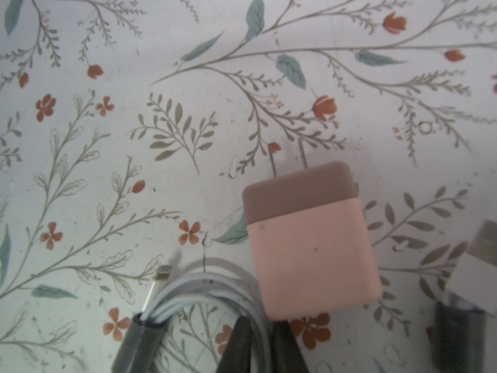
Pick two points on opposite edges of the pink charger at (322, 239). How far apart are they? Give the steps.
True size: about 4.0 cm
Opposite edges: (253, 256), (366, 229)
Size in the image = sqrt((366 - 253)^2 + (256 - 229)^2) = 116 px
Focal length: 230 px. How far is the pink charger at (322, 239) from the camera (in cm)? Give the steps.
Depth = focal length * true size / size in the image = 230 * 4.0 / 116 = 7.9 cm
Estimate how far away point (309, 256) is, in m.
0.08
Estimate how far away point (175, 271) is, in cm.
11.2
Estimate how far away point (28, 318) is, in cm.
12.2
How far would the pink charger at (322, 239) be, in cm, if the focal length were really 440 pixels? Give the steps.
Depth = focal length * true size / size in the image = 440 * 4.0 / 116 = 15.2 cm
